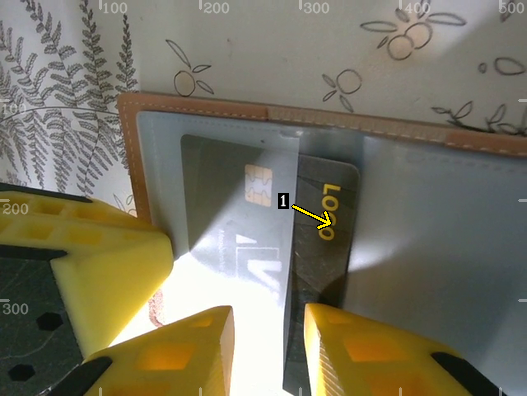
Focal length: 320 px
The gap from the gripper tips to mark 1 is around 3.5 centimeters.
